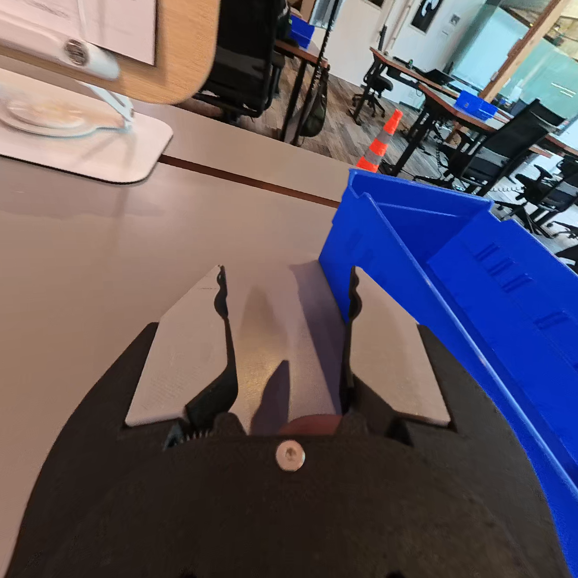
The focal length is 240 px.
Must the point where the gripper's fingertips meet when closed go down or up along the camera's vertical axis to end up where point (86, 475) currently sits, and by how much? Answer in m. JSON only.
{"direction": "down", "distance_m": 0.052}

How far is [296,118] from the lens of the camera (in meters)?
2.028

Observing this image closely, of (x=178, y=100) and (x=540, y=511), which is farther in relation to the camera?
(x=178, y=100)

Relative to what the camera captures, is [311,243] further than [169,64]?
Yes

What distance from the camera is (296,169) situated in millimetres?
406

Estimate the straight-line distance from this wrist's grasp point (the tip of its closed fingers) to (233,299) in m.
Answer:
0.082

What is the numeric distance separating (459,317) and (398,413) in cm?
30.3

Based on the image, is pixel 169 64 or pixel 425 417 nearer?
pixel 425 417

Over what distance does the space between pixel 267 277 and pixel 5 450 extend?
0.193 metres

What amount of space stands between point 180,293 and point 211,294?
11.2 centimetres

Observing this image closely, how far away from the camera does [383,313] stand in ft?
0.311

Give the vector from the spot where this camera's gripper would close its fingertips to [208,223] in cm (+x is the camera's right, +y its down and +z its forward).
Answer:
(-8.6, -5.6, 10.8)

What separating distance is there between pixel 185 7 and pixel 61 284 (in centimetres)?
20.7

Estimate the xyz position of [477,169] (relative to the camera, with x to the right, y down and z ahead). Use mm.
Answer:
(1789, -1140, 2304)

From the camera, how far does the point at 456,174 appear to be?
2310mm

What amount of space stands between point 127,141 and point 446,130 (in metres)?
6.064

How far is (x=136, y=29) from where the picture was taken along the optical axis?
6.20 inches

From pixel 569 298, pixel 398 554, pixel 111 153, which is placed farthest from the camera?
pixel 111 153

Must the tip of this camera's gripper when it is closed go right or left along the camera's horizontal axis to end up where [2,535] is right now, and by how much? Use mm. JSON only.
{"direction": "left", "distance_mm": 123}

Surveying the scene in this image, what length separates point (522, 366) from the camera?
259 mm

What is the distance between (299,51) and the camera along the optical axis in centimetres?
156.7

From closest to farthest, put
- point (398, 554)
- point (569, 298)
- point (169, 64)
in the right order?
1. point (398, 554)
2. point (169, 64)
3. point (569, 298)

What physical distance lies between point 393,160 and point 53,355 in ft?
12.496

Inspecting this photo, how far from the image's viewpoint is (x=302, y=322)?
223mm

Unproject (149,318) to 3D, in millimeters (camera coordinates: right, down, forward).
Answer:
(-104, 22, 181)

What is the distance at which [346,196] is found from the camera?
21.5cm

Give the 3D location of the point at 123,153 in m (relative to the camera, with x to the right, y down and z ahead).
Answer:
(-0.189, -0.155, 0.278)
